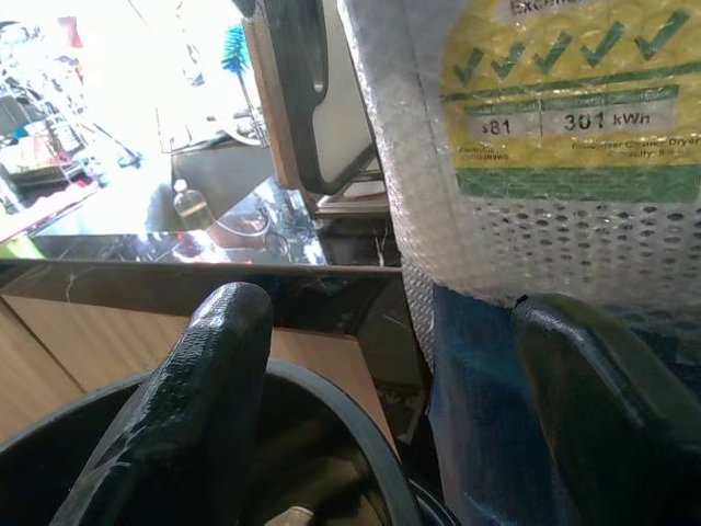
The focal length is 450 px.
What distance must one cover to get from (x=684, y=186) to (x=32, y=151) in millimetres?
1504

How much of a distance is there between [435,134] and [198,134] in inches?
43.31

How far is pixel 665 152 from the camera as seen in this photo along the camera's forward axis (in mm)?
150

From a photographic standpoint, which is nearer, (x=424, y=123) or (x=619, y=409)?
(x=619, y=409)

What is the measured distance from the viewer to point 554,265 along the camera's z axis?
204mm

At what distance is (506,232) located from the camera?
208 mm

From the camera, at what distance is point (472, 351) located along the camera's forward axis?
292 mm

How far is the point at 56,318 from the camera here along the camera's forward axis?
3.017 ft

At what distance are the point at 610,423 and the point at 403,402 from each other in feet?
1.674

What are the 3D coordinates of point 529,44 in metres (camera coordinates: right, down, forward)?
(0.060, -0.075, 0.151)

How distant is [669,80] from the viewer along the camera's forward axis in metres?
0.136

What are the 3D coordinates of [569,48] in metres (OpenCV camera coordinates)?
(0.070, -0.070, 0.144)

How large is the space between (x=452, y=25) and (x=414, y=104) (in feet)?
0.121

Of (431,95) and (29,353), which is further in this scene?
(29,353)

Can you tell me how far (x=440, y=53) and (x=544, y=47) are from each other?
3.9 centimetres

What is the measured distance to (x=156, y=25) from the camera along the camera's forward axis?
3.393ft

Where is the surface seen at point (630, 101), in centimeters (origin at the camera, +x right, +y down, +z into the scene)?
(9.1, -5.3, 14.6)

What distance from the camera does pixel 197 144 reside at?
3.831ft

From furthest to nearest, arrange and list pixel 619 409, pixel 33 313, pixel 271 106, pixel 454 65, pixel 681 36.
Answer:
pixel 33 313, pixel 271 106, pixel 454 65, pixel 681 36, pixel 619 409

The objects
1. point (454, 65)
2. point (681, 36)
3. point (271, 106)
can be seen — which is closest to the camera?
point (681, 36)

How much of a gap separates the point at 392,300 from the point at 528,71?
0.321m

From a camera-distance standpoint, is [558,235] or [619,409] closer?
[619,409]

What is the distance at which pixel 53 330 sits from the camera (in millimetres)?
959
